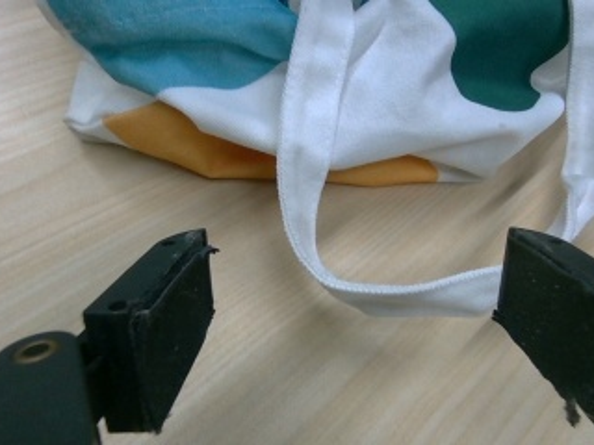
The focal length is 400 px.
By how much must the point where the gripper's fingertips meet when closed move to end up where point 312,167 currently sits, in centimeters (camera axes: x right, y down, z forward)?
(-1.1, -2.8, 3.9)

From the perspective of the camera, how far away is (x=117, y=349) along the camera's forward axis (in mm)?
67

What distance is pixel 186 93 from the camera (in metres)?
0.151

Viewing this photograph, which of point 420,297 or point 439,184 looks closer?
point 420,297

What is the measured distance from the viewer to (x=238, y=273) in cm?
16.4

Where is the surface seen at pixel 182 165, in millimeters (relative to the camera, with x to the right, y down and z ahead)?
(-50, -25, 183)

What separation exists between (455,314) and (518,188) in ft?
0.360

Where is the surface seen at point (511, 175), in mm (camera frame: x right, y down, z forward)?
(119, -26, 216)

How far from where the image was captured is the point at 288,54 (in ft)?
0.525

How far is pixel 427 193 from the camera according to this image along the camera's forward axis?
0.200m

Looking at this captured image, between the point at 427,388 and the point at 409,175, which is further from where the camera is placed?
the point at 409,175

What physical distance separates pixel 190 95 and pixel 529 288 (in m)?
0.128

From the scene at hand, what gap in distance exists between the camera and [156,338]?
0.235ft

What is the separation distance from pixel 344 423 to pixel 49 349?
101 millimetres

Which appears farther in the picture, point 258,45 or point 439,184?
point 439,184

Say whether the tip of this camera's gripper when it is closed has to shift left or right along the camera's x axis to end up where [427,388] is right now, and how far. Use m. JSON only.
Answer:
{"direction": "right", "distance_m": 0.031}

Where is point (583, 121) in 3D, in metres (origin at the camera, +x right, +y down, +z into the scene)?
(0.144, -0.051, 0.192)

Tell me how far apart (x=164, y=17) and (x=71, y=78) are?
9.9 centimetres

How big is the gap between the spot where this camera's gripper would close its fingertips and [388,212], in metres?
0.082

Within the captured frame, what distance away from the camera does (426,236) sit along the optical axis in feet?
0.605

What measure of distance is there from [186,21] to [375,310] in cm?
12.3

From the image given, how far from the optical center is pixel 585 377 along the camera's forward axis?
6.7cm

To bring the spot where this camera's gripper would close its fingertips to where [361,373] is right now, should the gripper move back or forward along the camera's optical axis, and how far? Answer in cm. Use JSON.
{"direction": "forward", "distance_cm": 3.3}

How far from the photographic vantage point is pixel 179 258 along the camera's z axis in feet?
0.278

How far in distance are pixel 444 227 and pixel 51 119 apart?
0.635 feet
